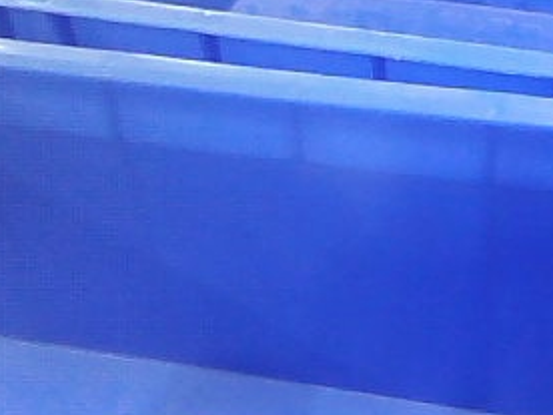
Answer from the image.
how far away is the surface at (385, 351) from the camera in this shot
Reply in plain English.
Seen from the camera, the surface at (385, 351) lies at a depth of 41 centimeters.
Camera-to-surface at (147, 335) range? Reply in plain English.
The range from the camera to the surface at (147, 335) is 45 centimeters.
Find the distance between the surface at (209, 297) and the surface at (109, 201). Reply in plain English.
A straight line from the surface at (209, 297) to the surface at (109, 201) would be 6 centimeters long.
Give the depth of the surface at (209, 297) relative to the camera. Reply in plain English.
The scene depth at the surface at (209, 297) is 42 centimeters.
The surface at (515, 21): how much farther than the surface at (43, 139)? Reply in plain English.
The depth of the surface at (515, 21) exceeds that of the surface at (43, 139) by 27 centimeters.
